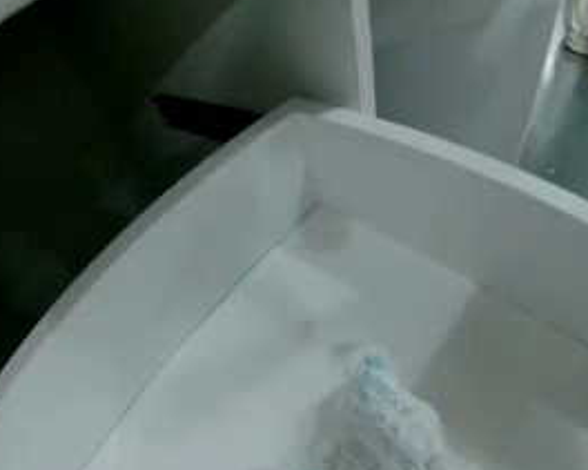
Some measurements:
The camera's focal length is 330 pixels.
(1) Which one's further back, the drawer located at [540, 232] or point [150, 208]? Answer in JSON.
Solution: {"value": "point [150, 208]"}
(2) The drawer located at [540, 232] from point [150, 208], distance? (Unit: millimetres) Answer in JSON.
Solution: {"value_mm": 202}
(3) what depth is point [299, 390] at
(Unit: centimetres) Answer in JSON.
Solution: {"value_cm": 18.1}
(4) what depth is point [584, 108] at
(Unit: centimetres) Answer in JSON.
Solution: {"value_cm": 90.5}
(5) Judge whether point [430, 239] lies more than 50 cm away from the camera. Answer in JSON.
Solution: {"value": false}
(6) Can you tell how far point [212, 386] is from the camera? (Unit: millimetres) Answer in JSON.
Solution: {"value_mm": 196}
